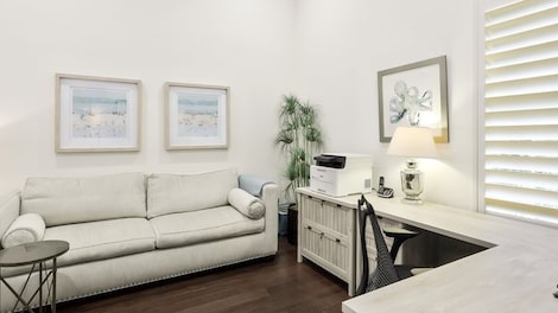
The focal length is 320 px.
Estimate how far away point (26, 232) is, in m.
2.217
